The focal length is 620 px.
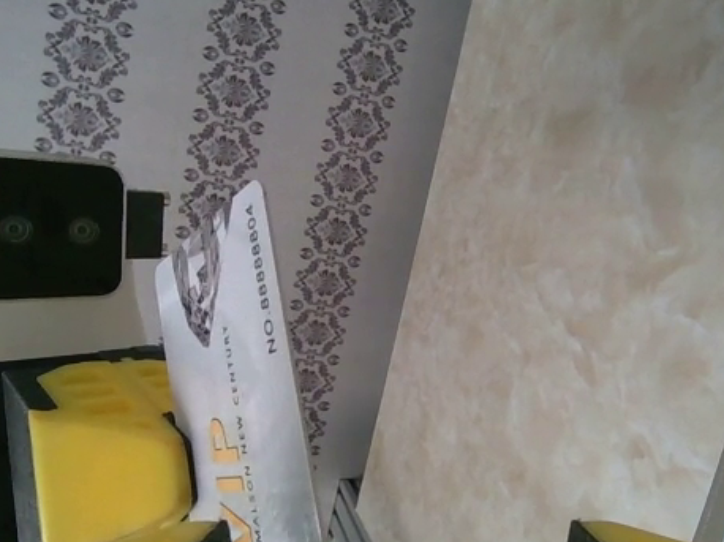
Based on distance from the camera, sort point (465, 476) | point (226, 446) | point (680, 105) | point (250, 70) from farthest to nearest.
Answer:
point (250, 70), point (465, 476), point (680, 105), point (226, 446)

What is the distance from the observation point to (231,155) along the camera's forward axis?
0.657 metres

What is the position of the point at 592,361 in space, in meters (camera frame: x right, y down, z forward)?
(0.140, 0.055, 0.368)

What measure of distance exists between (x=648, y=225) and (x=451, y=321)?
238mm

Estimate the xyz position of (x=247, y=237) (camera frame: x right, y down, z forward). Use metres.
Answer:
(-0.019, -0.005, 0.104)

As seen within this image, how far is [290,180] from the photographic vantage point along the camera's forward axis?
679mm

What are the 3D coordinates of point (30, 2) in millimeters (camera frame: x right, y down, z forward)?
(-293, -237, 582)

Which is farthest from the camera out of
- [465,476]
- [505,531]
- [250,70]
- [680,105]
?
[250,70]

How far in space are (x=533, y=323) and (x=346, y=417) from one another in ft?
1.236

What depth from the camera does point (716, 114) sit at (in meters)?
0.310

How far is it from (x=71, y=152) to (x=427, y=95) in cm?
36.8

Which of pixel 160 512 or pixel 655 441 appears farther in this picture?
pixel 655 441

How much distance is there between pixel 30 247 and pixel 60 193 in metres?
0.018

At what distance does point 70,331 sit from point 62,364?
0.065ft

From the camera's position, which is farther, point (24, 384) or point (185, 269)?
point (24, 384)

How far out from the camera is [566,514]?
36.4 cm

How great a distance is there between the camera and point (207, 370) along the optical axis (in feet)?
0.390

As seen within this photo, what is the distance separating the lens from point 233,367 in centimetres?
11.0

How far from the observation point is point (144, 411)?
0.461 feet

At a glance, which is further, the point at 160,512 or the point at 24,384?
the point at 24,384

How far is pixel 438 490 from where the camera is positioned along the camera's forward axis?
1.720 ft

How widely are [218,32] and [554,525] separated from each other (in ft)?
1.755

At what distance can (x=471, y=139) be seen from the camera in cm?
57.4
